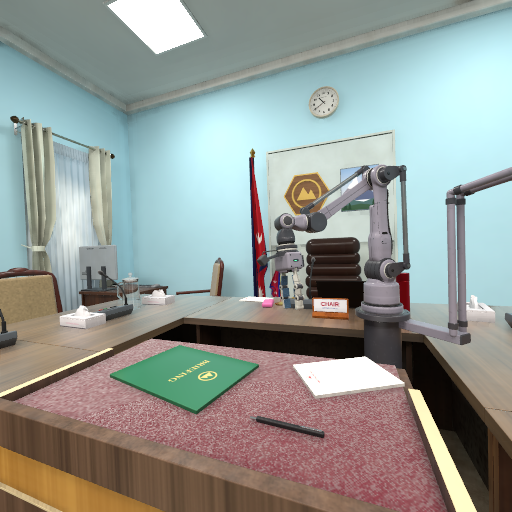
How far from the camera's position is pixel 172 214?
11.378 ft

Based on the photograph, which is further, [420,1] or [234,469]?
[420,1]

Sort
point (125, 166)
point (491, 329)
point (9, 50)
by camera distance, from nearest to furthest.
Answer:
point (491, 329), point (9, 50), point (125, 166)

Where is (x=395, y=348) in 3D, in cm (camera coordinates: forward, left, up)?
(83.2, -44.9, -29.8)

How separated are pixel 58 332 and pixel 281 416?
1.252m

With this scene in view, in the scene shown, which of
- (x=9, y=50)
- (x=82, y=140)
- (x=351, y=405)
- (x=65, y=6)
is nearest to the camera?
(x=351, y=405)

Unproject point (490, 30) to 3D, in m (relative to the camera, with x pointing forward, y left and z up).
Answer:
(2.242, -2.035, 1.957)

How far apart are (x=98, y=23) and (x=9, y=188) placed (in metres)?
1.700

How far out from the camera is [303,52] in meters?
2.713

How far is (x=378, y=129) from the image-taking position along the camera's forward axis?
8.434 ft

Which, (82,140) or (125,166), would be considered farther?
(125,166)

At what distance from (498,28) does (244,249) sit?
304.7 cm

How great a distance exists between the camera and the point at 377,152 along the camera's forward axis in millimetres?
2548

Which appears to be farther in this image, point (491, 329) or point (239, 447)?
point (491, 329)

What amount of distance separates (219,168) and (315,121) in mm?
1225

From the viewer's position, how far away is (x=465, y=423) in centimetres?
135.3

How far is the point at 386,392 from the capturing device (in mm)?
552

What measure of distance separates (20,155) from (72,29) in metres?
1.257

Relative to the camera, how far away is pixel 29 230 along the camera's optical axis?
2.487 metres

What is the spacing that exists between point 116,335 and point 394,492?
1160 millimetres

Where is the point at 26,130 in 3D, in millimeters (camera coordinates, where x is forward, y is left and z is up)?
(2423, 2152, 1177)

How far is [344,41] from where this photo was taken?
8.434 ft

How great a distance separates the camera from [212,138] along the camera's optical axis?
3.221 meters
